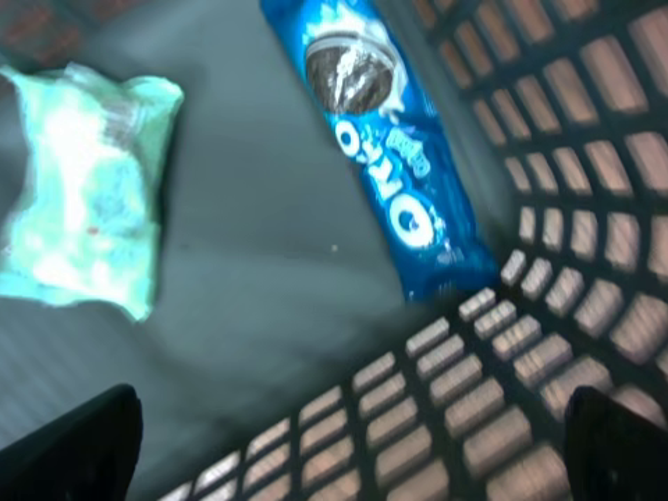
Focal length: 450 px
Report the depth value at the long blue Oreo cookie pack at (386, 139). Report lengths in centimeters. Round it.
23 cm.
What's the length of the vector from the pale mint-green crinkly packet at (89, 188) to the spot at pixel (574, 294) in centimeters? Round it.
24 cm.
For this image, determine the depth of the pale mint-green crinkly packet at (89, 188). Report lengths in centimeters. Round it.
23 cm.
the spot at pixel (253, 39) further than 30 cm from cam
Nope.
